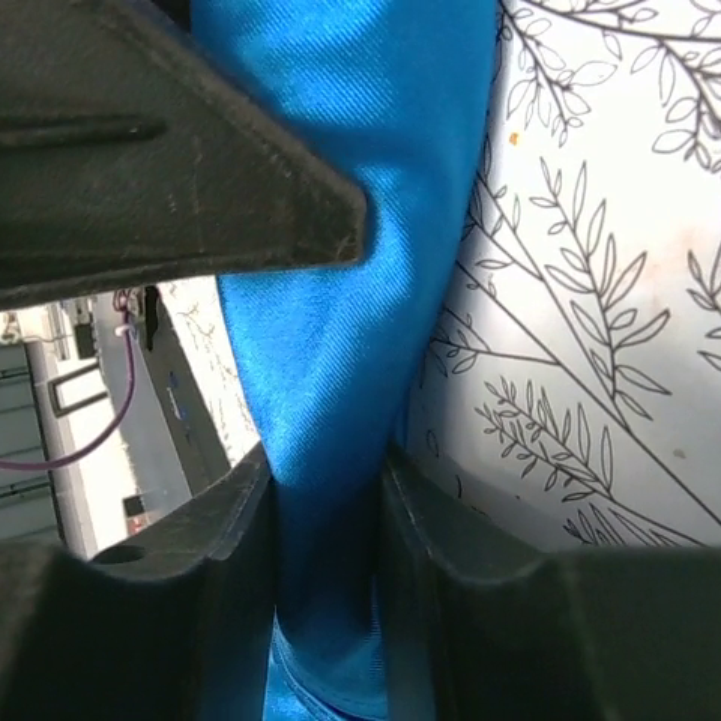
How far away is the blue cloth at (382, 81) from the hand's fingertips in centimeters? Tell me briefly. It's 8.8 centimetres.
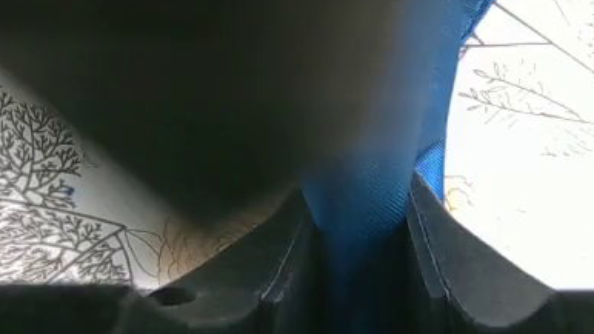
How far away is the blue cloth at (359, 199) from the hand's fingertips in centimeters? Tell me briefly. It's 2.9 centimetres.
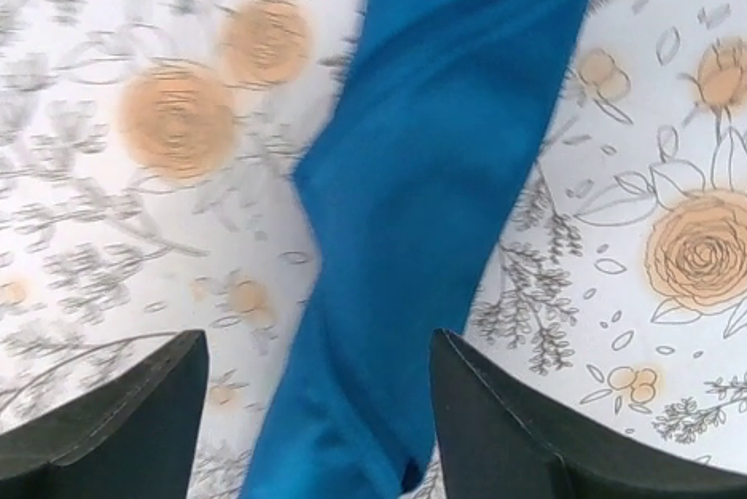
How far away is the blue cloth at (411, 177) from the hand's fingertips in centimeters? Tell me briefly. It's 6.4 centimetres.
